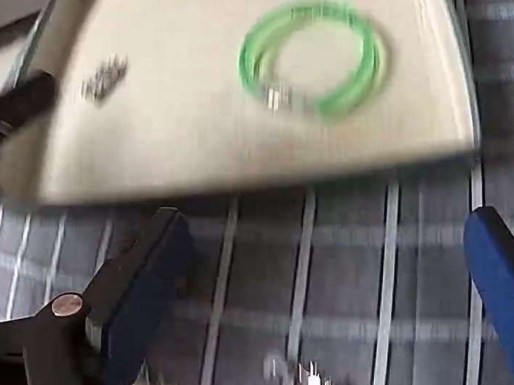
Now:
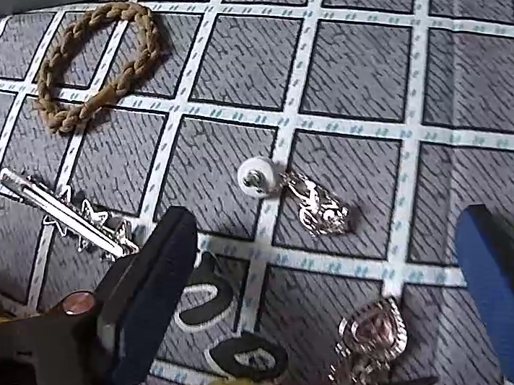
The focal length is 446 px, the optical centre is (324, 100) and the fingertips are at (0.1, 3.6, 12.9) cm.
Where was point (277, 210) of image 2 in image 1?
[293, 384]
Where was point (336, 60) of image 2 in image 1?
[327, 272]
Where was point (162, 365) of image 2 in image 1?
out of view
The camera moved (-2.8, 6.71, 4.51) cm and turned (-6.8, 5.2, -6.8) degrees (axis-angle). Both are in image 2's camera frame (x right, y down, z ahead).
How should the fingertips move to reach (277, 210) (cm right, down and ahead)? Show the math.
In image 1: (293, 384)
Lens distortion: too large to triangulate
Depth by eye ≈ 13.0 cm
Right of the camera = (x − centre x) × depth ÷ focal length = (277 − 324) × 13.0 ÷ 446 = -1.4 cm
Down from the camera = (y − centre y) × depth ÷ focal length = (210 − 100) × 13.0 ÷ 446 = 3.2 cm
From the fingertips = (right, down, depth) − fingertips = (-1.4, 3.2, 13.0) − (0.1, 3.6, 12.9) = (-1.5, -0.4, 0.1) cm
If I closed now, would that point be between the fingertips? yes
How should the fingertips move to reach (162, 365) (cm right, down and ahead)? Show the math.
In image 1: out of view, so can't triangulate
Depth by eye ≈ 11.0 cm
Right of the camera ≈ -4.9 cm
Down from the camera ≈ 8.0 cm
From the fingertips = (right, down, depth) − fingertips = (-4.9, 8.0, 11.0) − (0.1, 3.6, 12.9) = (-5.0, 4.4, -1.9) cm
If I closed now, would that point be between the fingertips? no
